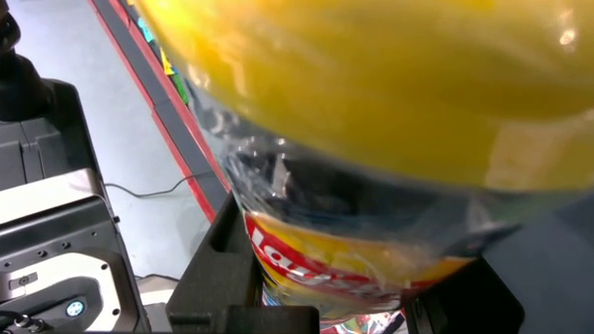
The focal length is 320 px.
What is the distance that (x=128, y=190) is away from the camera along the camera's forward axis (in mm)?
1277

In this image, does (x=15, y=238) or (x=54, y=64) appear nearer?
(x=15, y=238)

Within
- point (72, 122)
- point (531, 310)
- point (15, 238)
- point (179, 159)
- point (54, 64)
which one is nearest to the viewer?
point (531, 310)

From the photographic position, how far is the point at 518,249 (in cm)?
25.9

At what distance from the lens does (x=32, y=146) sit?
441mm

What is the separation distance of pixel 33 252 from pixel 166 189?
914 millimetres

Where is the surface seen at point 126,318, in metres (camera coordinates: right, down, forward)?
(-0.193, 0.173, 0.361)

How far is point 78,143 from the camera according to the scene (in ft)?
1.528

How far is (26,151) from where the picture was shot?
1.424ft

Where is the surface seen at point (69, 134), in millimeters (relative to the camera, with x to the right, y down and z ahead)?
(-334, -48, 471)

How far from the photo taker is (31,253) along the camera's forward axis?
0.381 meters

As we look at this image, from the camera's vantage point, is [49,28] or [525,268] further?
[49,28]

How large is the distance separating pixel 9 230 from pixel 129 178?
98.2 centimetres

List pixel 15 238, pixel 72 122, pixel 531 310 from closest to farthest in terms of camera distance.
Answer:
pixel 531 310, pixel 15 238, pixel 72 122

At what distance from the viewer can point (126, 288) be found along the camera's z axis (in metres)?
0.379

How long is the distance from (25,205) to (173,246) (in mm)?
809

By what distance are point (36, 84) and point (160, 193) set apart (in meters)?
0.860

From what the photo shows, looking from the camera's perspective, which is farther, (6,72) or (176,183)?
(176,183)

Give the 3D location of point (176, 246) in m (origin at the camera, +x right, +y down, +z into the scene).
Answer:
(-0.436, 0.290, 1.162)

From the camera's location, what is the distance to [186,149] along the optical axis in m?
1.271

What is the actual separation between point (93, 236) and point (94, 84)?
1.452 metres

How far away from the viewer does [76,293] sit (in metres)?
0.364

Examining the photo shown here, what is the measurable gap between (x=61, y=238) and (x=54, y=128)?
17.3 centimetres
